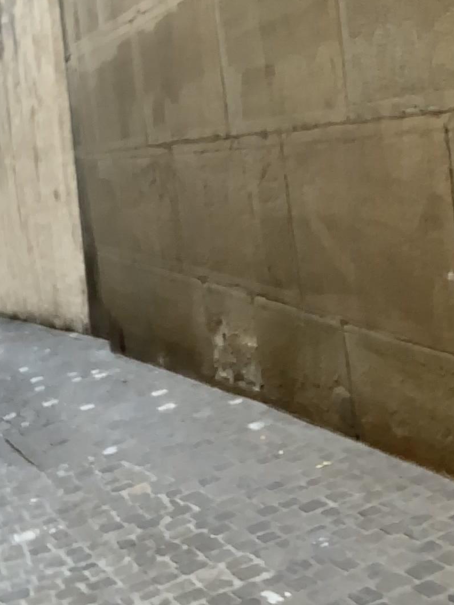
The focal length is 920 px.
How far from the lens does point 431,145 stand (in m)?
3.37

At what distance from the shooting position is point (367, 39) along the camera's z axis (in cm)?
360

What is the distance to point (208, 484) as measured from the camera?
415cm

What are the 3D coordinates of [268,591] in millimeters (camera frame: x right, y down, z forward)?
(129, 904, 3013)

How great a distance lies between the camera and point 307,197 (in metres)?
4.38

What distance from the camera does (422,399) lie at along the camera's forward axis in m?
3.79

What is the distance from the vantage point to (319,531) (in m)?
3.40

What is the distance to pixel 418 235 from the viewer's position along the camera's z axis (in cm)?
357

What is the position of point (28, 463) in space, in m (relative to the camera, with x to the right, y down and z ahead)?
(-1.06, 0.85, 4.97)

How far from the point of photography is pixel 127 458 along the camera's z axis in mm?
4772

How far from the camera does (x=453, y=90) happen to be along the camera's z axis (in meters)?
3.17

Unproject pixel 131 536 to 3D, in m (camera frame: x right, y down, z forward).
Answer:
(-0.38, 0.91, 3.71)
